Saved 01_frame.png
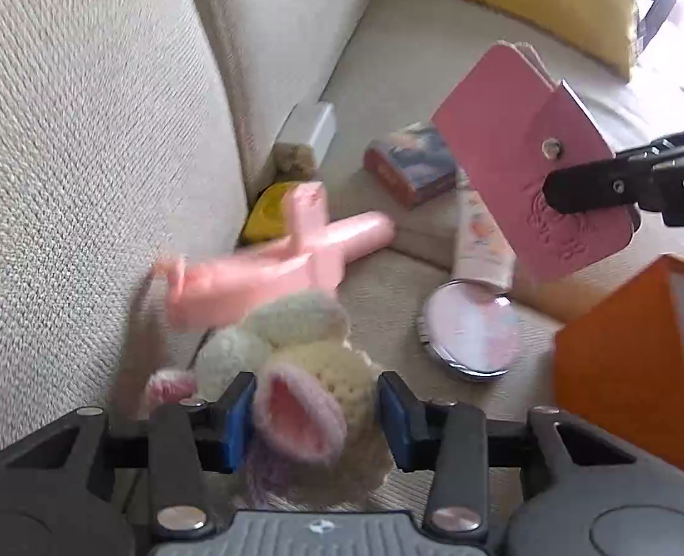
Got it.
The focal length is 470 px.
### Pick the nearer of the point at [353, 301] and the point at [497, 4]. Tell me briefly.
Closer: the point at [353, 301]

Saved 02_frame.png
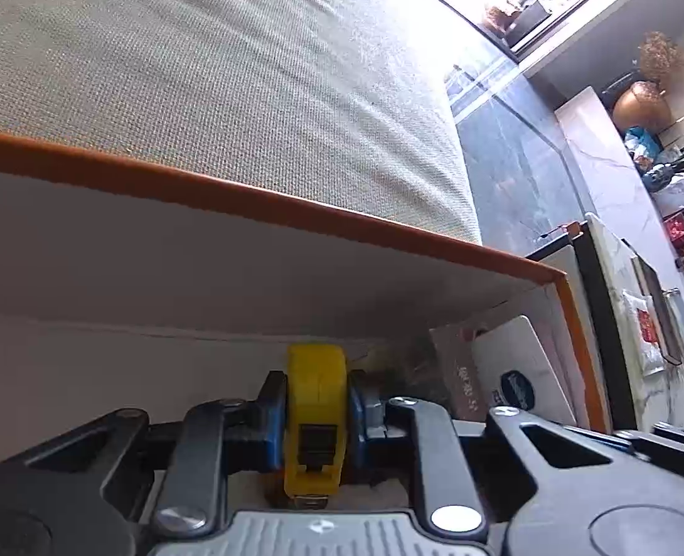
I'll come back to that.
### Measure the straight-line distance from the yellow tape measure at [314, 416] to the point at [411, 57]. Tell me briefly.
Looks like 43.4 centimetres.

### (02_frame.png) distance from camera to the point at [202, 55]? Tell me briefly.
Looks like 25.1 centimetres.

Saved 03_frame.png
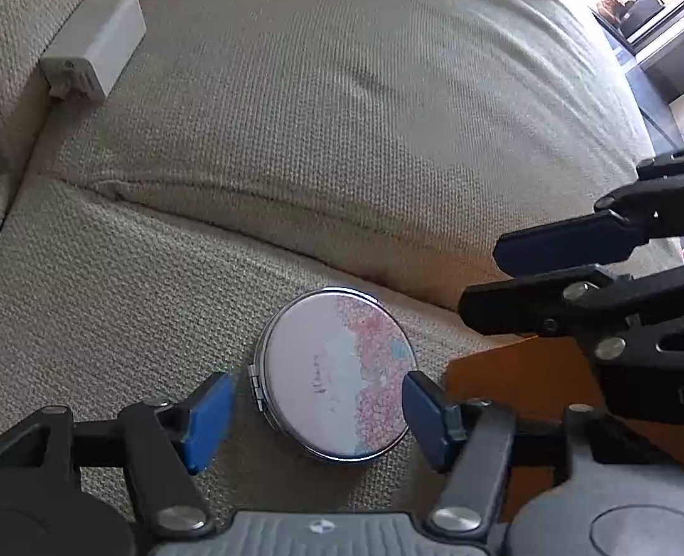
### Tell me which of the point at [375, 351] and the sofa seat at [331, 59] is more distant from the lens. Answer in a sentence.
That would be the sofa seat at [331, 59].

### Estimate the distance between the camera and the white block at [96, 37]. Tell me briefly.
Estimated at 16.4 centimetres.

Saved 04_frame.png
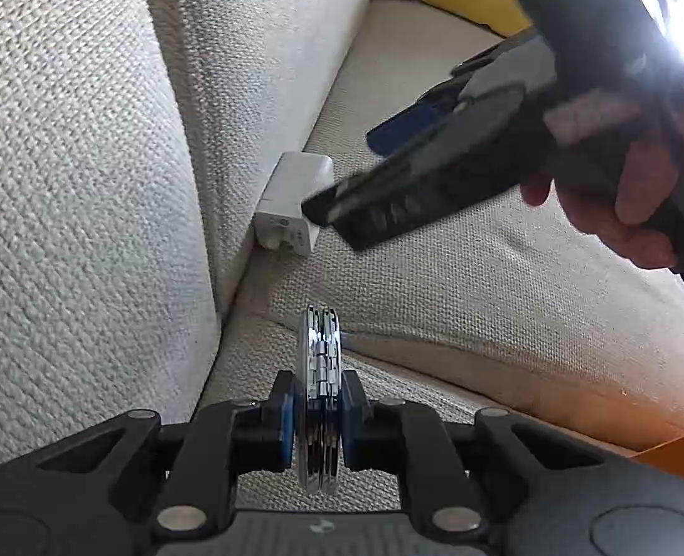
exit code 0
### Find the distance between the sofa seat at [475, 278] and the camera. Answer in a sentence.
I'd say 28.2 centimetres.

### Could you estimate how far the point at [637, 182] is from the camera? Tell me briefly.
Somewhere near 14.8 centimetres.

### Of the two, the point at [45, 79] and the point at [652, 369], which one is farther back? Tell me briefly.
Probably the point at [652, 369].

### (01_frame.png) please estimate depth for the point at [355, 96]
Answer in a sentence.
That's 41.7 centimetres.

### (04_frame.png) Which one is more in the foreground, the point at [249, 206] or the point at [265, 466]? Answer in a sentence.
I'd say the point at [265, 466].

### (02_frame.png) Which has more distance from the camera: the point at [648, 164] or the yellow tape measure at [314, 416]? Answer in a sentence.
That would be the point at [648, 164].

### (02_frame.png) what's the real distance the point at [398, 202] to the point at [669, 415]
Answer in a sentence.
They're about 69.4 centimetres apart.

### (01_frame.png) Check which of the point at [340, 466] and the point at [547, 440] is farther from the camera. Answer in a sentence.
The point at [340, 466] is the more distant one.

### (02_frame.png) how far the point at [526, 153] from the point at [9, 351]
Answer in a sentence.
The distance is about 204.7 centimetres.

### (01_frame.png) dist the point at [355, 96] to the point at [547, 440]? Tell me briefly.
39.4 centimetres or so.

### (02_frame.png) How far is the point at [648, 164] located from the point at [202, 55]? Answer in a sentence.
My estimate is 250.1 centimetres.

